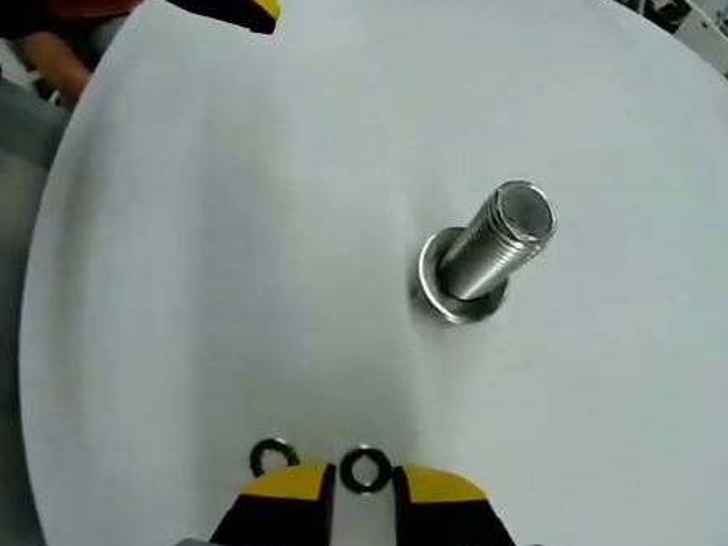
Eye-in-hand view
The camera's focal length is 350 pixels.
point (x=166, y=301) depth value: 130 mm.
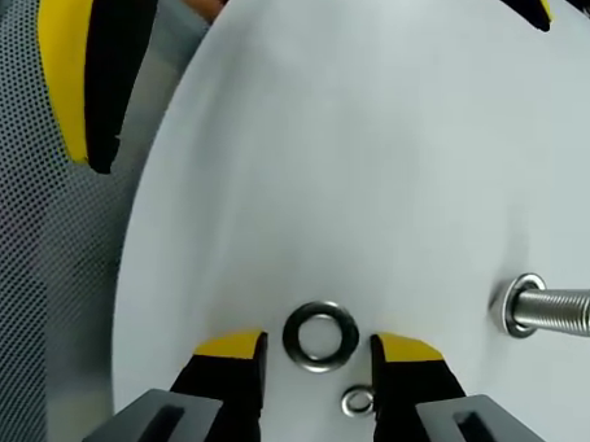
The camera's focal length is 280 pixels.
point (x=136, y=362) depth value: 130 mm.
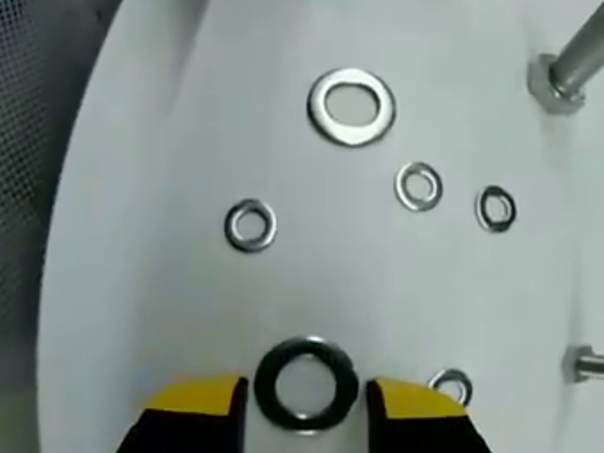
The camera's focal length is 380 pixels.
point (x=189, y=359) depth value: 125 mm.
